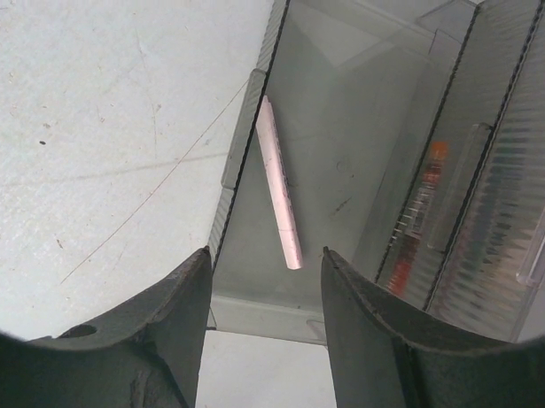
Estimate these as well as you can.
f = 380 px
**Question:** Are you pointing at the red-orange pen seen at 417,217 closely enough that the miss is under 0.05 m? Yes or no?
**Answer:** no

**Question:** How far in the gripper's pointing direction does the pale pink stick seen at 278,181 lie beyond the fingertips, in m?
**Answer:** 0.102

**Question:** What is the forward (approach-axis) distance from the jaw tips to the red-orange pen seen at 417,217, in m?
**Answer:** 0.063

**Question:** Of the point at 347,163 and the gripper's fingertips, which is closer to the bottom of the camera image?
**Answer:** the gripper's fingertips

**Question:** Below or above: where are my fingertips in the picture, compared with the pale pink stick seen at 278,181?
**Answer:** below

